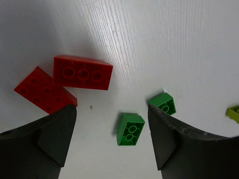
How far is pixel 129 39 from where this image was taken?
184 mm

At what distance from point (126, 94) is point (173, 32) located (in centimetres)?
10.6

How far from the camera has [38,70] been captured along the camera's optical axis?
0.162 meters

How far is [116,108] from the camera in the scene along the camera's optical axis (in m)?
0.224

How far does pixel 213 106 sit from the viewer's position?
287 mm

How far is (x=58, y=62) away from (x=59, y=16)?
49 millimetres

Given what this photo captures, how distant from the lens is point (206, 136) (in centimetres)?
6.8

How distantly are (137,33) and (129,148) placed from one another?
7.90 inches

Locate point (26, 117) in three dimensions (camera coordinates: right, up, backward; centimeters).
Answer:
(-11.9, -3.5, -19.2)

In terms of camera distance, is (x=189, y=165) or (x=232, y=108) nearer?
(x=189, y=165)

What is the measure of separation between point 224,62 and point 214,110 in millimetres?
102

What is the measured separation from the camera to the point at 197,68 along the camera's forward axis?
0.769ft

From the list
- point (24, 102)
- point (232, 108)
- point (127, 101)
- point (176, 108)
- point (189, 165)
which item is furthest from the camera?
point (232, 108)

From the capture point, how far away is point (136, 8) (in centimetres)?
17.1

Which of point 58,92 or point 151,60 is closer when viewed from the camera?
point 58,92

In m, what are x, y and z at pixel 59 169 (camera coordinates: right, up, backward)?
(-0.043, -0.058, -0.108)

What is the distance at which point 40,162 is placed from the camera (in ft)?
0.268
